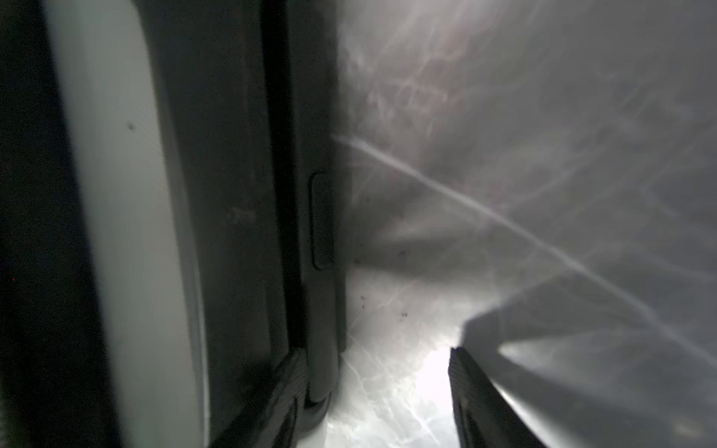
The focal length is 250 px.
Could you estimate how far the surface at x=617, y=339 is from the camera? Round it.
0.07 meters.
Depth of the surface at x=640, y=176 from the viewer? Round it.
0.06 meters.
How far does the surface at x=536, y=319 sit from the surface at x=617, y=339? Round it.
0.02 meters.
is the surface at x=536, y=319 nearer to camera compared to the surface at x=424, y=311
Answer yes or no.
Yes.
Where along the depth axis is the surface at x=458, y=431, counting from the camera? Round it.
0.08 meters.
distance from camera to the surface at x=511, y=359? Round it.
0.09 meters.
The surface at x=415, y=124 is less than 0.18 meters from camera, true? Answer yes or no.
Yes.
